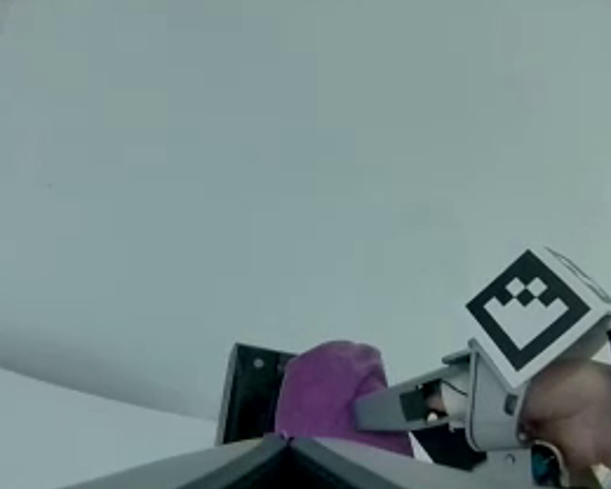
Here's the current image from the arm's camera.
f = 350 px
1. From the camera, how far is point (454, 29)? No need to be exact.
Depth: 50 centimetres.
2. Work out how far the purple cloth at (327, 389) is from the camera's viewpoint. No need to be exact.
Roughly 27 centimetres from the viewpoint.
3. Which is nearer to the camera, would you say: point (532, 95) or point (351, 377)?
Closer: point (351, 377)
